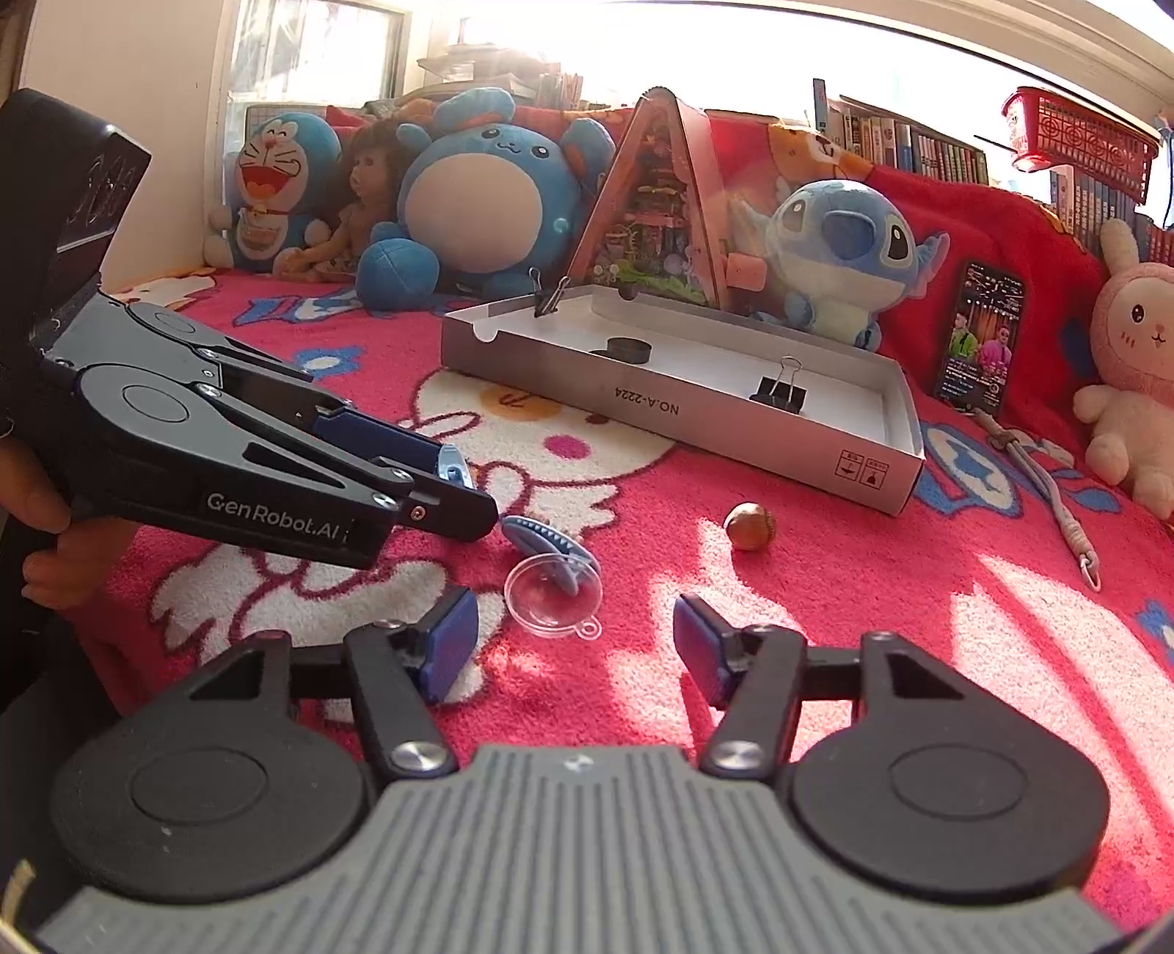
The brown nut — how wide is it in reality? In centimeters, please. 2.0cm
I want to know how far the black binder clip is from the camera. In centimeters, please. 36.0cm
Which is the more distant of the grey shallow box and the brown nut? The grey shallow box
